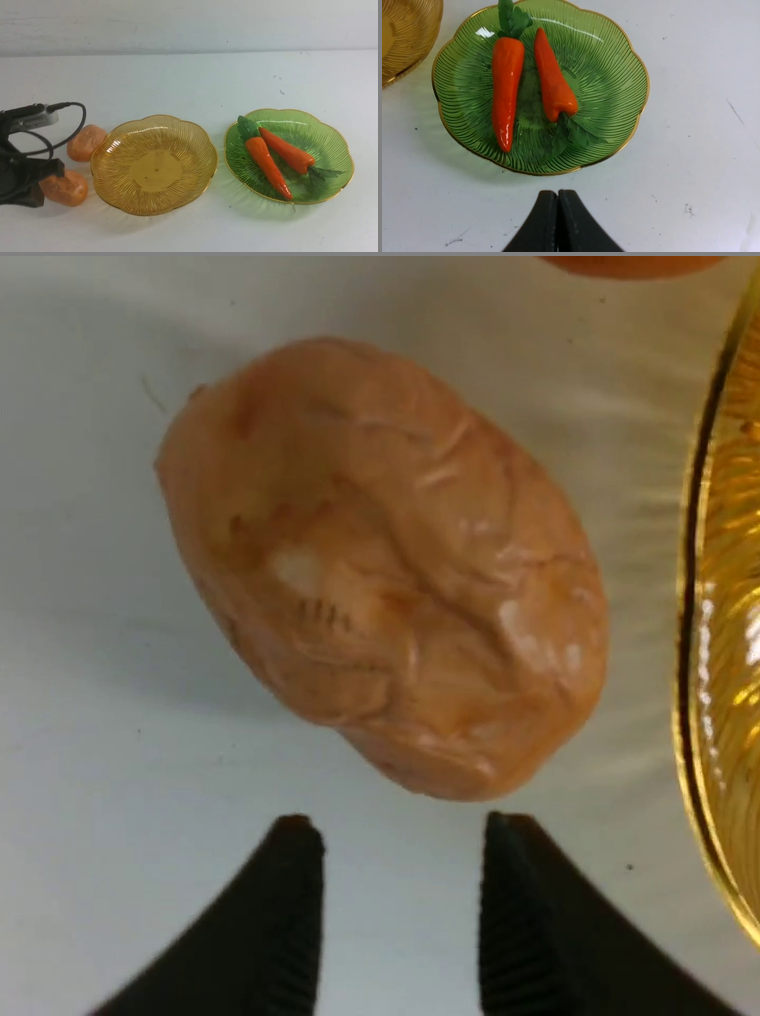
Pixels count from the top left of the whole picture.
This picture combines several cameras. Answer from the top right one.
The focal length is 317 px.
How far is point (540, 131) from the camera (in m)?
0.382
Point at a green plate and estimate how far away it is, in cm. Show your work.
Position in the image: (613, 80)
Opposite edges: (442, 48), (638, 124)
Size in the image = sqrt((638 - 442)**2 + (124 - 48)**2) = 210 px
Actual size ~ 24.5 cm
Depth = focal length * actual size / size in the image = 317 * 24.5 / 210 = 37.0 cm
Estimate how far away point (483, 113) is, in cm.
38.6
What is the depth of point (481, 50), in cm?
41.5
